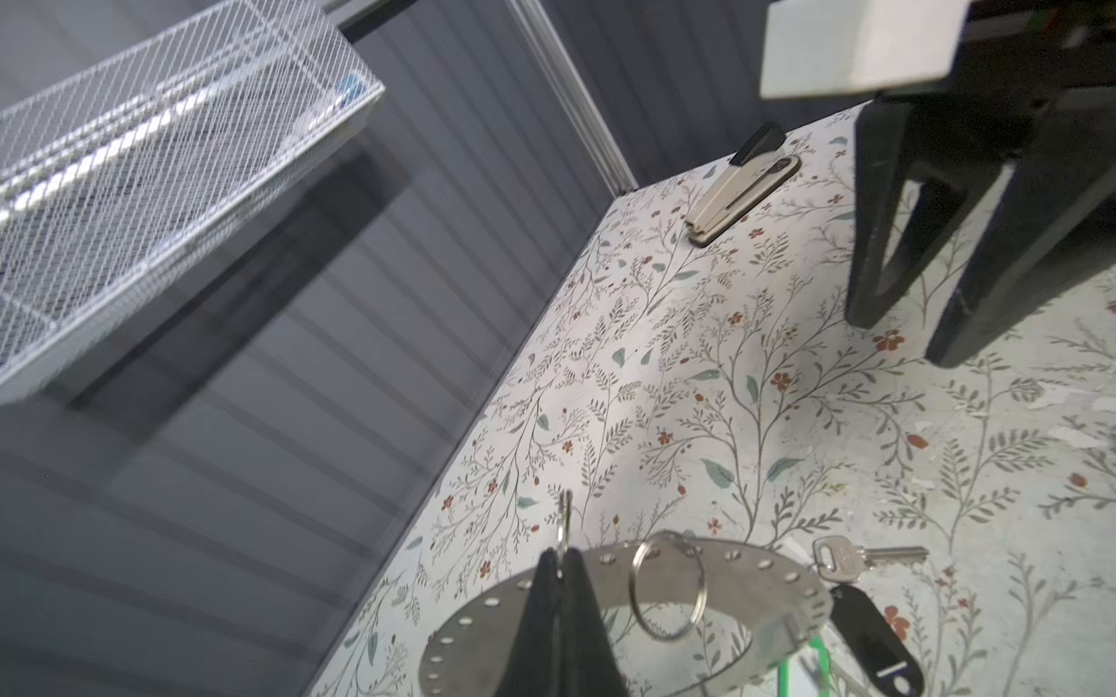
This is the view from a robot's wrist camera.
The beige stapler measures 6 cm across.
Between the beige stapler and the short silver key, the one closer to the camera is the short silver key.
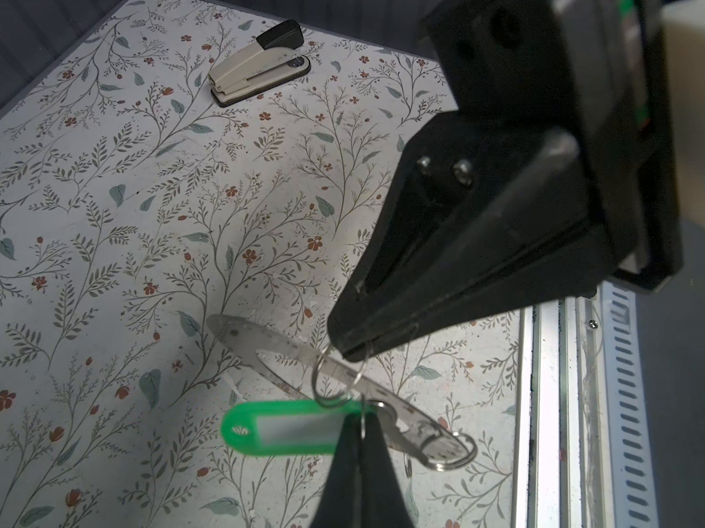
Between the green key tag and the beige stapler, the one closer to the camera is the green key tag.
